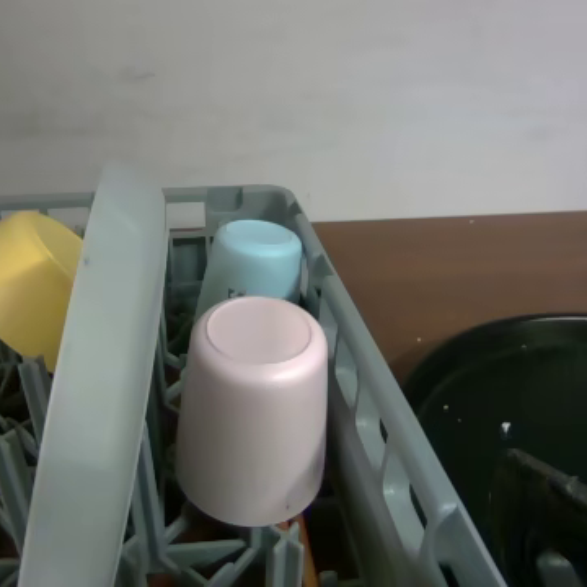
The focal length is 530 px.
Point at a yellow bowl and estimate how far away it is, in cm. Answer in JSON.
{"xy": [13, 266], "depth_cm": 29.1}
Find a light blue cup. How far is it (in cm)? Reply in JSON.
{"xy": [256, 250], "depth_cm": 32.3}
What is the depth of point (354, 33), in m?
0.535
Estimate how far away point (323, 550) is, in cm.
25.9
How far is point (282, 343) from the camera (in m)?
0.215
